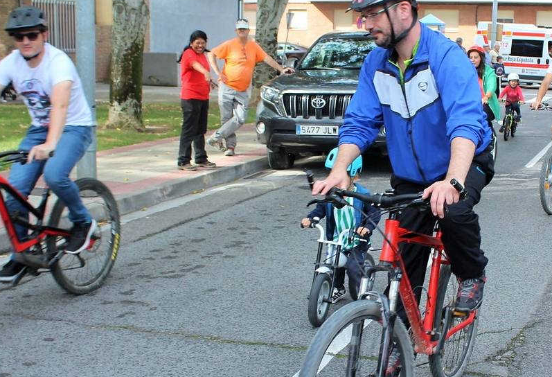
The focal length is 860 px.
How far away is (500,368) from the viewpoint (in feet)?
15.3

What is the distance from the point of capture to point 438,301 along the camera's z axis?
3865 millimetres

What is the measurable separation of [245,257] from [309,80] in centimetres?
523

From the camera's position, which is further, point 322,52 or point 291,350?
point 322,52

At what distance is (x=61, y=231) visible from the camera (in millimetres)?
5887

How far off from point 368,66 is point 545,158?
19.9ft

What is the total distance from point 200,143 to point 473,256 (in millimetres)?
7929

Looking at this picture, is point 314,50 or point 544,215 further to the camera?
point 314,50

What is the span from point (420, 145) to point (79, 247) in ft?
9.94

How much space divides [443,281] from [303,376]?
1.16 metres

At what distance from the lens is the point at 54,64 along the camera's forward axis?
18.5 ft

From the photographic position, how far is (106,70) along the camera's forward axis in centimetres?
2951

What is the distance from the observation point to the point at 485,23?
44397mm

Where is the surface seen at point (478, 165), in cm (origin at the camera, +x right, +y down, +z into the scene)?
(90, -10, 381)

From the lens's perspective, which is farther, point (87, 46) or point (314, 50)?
point (314, 50)

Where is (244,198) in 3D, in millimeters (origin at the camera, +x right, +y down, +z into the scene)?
(-373, 120, 10245)

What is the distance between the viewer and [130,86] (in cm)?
1504

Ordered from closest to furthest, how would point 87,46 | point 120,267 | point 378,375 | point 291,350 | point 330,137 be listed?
point 378,375
point 291,350
point 120,267
point 87,46
point 330,137

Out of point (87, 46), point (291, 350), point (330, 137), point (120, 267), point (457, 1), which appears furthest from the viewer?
point (457, 1)

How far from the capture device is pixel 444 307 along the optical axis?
13.1ft

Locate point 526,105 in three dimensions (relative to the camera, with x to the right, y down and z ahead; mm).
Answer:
(8039, -2659, 27241)

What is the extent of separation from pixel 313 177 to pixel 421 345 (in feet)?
3.03

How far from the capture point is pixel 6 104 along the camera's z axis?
2078 centimetres
